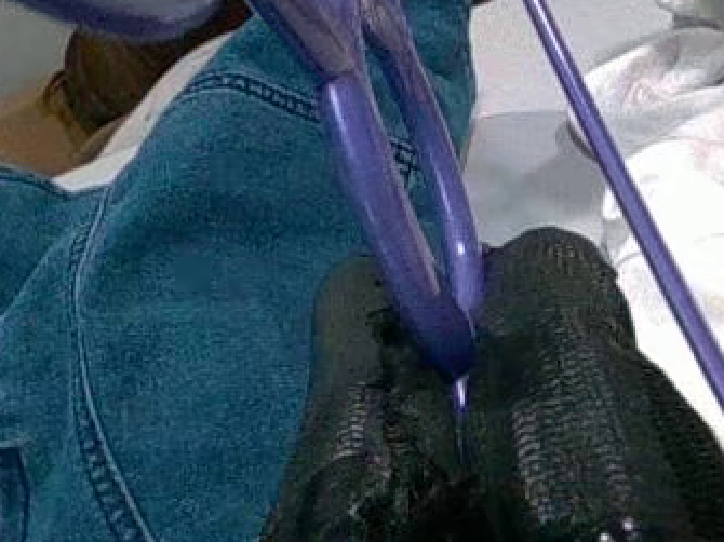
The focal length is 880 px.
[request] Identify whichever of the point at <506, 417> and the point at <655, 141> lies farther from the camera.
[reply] I'd go with the point at <655, 141>.
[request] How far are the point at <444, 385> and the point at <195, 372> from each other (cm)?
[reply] About 20.6cm, straight-line.
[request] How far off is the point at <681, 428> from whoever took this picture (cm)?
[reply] 6.2cm.
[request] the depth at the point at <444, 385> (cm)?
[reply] 7.6cm from the camera.
